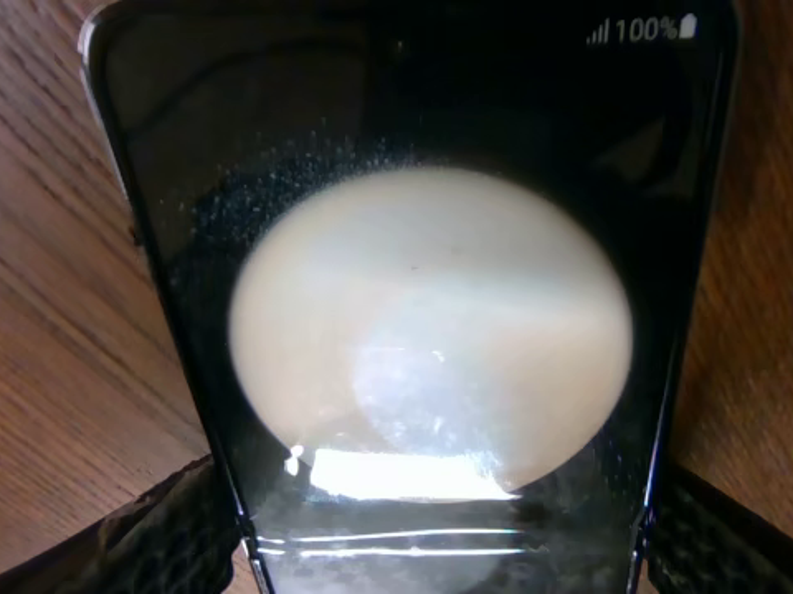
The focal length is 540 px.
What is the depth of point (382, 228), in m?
0.064
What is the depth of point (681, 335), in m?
0.075
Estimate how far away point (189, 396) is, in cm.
9.2
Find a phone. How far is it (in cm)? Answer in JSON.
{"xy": [265, 99], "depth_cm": 6.0}
